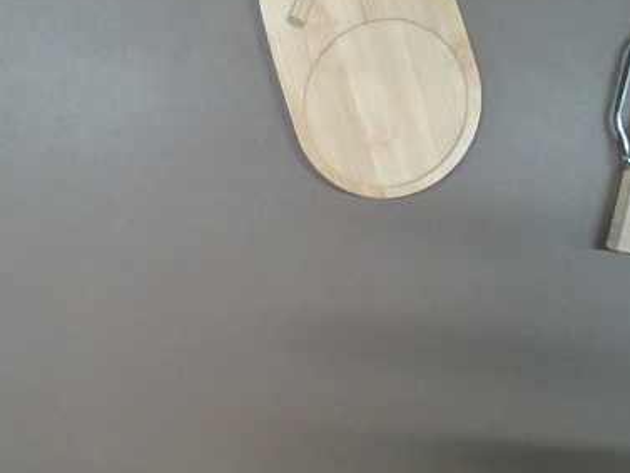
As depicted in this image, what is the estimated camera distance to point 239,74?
1.613 feet

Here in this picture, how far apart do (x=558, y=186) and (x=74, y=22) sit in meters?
0.387

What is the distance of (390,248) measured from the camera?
518mm

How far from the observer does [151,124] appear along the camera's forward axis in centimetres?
49.2

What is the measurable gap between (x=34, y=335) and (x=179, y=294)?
12.7 cm

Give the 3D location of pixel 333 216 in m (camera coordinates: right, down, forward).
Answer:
(0.013, -0.015, 0.512)

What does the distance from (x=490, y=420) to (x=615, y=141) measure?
0.237 m

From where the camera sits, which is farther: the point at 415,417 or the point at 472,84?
the point at 415,417

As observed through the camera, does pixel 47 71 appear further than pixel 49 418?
No

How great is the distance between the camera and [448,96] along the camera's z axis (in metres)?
0.496

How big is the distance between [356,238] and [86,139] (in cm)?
22.4

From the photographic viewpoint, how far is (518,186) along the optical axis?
20.40 inches

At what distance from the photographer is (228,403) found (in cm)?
52.7

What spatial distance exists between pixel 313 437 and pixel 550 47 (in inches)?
13.81

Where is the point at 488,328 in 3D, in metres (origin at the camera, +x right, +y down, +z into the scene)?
(0.137, 0.074, 0.533)

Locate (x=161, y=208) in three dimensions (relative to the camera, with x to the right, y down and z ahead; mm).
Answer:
(-121, -22, 501)

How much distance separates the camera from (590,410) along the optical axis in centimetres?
54.8

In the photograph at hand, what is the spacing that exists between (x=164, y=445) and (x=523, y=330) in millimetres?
309

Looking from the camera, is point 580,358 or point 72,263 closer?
point 72,263

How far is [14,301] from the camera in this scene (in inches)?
19.77

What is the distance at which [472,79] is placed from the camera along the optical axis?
49.4 cm
